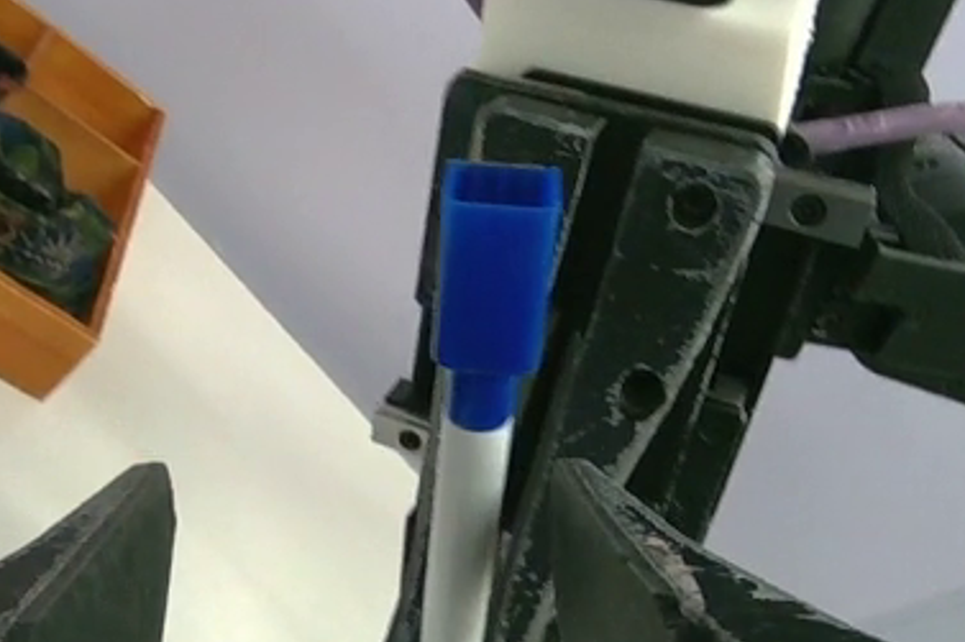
fingertip-to-blue cap at column 502, row 211 lateral offset: right by 2 centimetres
the blue cap at column 502, row 211 offset from the gripper tips along pointing direction: 1 centimetre
